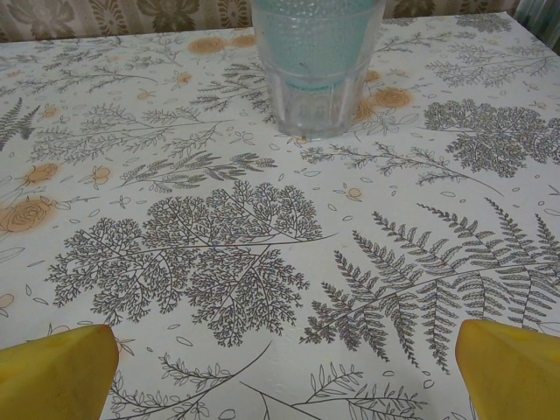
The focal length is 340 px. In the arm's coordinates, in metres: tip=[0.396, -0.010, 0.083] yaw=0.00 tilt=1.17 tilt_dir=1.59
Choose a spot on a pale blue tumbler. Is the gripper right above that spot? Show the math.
Pale blue tumbler: at (318, 61)
Where the gripper would land: (292, 401)
Offset right in the image ≈ 0.023 m
Offset up in the image ≈ 0.169 m
Image right, in the arm's axes = (cos(yaw), sin(yaw)) = (cos(0.00), sin(0.00)) = (1.000, 0.000)
Image up, in the arm's axes = (-sin(yaw), cos(yaw)) = (0.000, 1.000)
Move = offset right · image right + offset up · image up = 0.023 · (1.000, 0.000) + 0.169 · (0.000, 1.000) = (0.023, 0.169) m
Goal = tip + move = (0.396, -0.010) + (0.023, 0.169) = (0.419, 0.159) m
Distance to move = √(0.023² + 0.169²) = 0.171 m
Lined up (within 0.02 m)? 0.171 ≥ 0.02, so no
